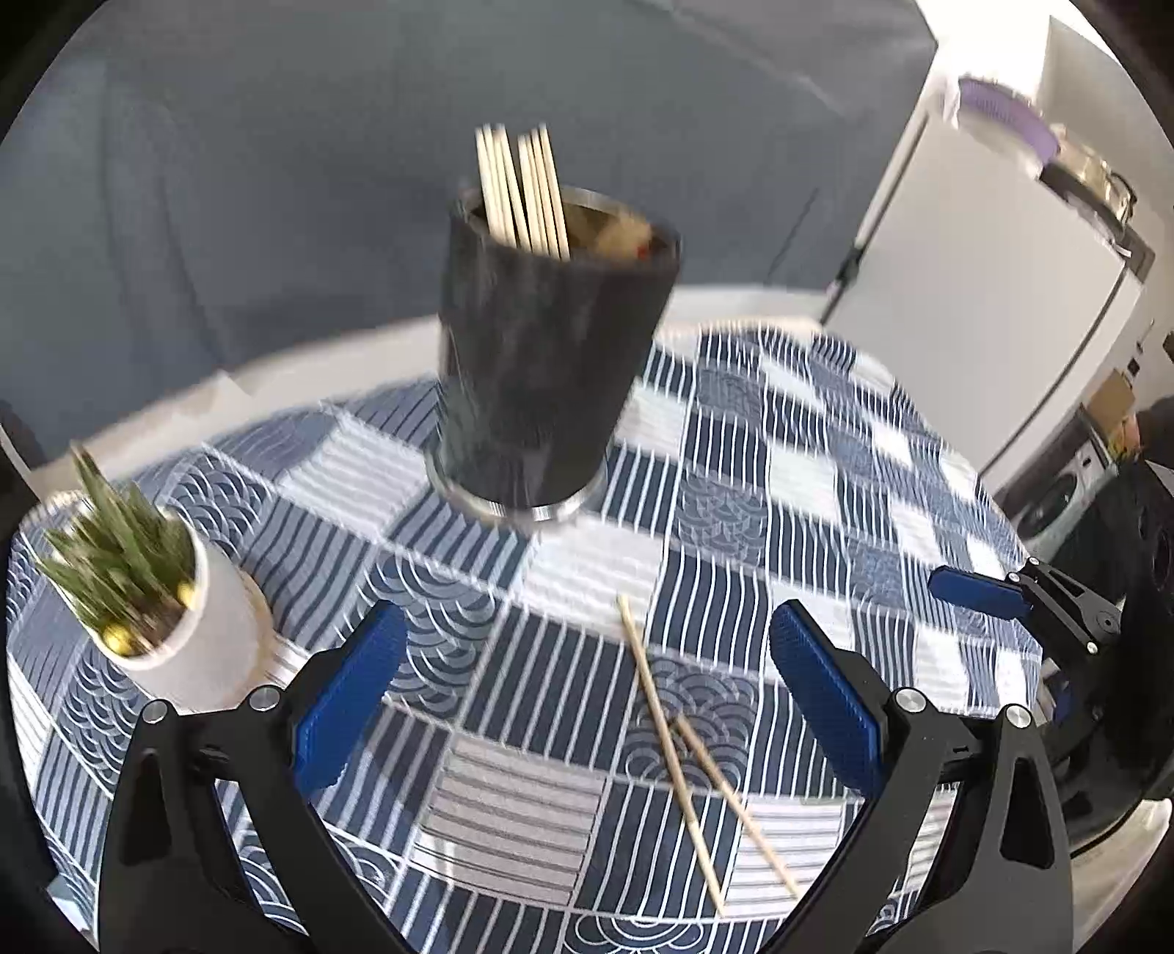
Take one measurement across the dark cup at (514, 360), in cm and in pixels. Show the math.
Real size ≈ 9.0 cm
Edge pixels: (443, 348), (632, 382)
Size in pixels = √((632 - 443)² + (382 - 348)²) = 192 px
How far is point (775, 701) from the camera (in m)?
0.224
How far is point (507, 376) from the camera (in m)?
0.186
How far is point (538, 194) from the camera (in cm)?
19.8
